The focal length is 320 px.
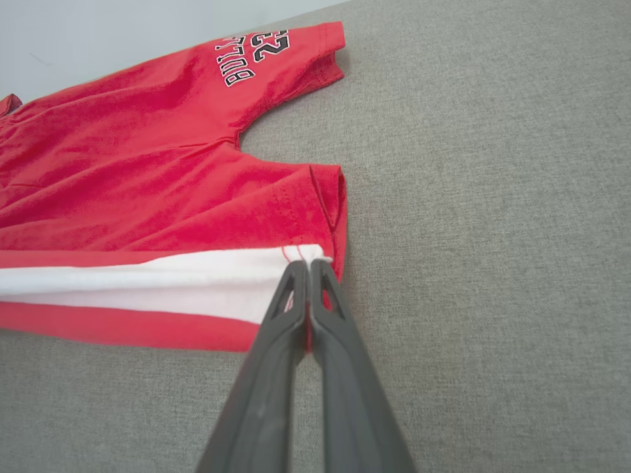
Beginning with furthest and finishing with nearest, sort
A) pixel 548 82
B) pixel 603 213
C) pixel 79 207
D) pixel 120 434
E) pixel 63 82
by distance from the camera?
1. pixel 63 82
2. pixel 79 207
3. pixel 548 82
4. pixel 120 434
5. pixel 603 213

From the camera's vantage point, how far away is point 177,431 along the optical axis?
15.6 centimetres

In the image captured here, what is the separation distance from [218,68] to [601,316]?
0.921 ft

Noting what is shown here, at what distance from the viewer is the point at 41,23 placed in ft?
1.825

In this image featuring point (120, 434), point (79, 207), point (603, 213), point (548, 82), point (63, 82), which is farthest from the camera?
point (63, 82)

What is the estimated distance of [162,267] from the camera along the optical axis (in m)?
0.134

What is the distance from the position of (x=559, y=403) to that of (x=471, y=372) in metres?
0.033

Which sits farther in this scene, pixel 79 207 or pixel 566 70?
pixel 79 207

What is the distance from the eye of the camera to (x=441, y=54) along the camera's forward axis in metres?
0.225

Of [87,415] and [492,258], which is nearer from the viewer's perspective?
[492,258]

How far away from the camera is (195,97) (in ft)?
0.820

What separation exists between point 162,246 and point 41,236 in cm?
10.1

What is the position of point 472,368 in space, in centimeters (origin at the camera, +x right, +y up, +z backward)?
(6.5, -5.4, -13.2)

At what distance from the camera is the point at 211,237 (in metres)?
0.171

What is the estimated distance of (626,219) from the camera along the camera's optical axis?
0.454ft

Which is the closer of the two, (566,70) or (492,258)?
(492,258)

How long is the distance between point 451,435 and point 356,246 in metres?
0.090

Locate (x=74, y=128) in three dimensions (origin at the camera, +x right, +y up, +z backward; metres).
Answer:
(-0.192, 0.086, -0.253)

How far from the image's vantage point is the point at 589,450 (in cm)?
11.2

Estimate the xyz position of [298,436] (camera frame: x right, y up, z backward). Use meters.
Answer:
(-0.008, -0.086, -0.139)

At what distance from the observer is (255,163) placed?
0.189 meters

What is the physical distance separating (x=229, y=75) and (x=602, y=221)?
24.9 centimetres

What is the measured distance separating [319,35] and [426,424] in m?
0.255
